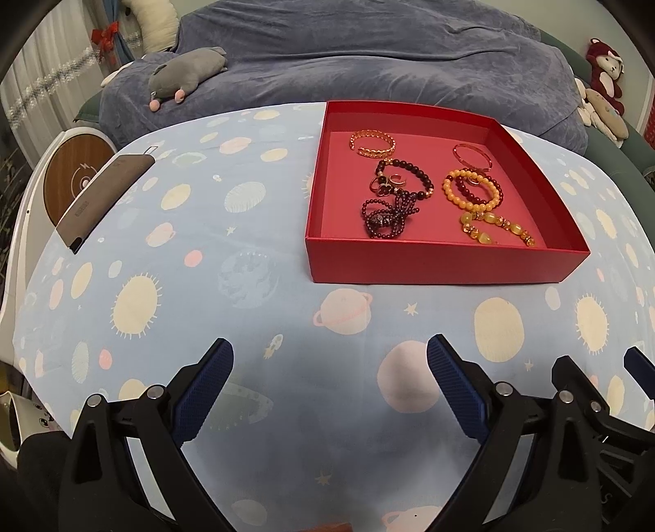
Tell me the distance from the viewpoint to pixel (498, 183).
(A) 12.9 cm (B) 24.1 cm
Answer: (B) 24.1 cm
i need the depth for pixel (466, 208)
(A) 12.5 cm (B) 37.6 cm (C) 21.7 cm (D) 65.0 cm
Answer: (C) 21.7 cm
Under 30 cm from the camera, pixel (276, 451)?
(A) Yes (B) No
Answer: (A) Yes
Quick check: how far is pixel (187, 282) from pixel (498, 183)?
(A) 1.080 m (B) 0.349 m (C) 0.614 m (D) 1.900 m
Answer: (B) 0.349 m
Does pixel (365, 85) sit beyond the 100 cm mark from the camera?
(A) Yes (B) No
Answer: (B) No
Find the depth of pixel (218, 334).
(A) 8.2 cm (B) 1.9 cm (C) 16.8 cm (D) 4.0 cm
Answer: (C) 16.8 cm
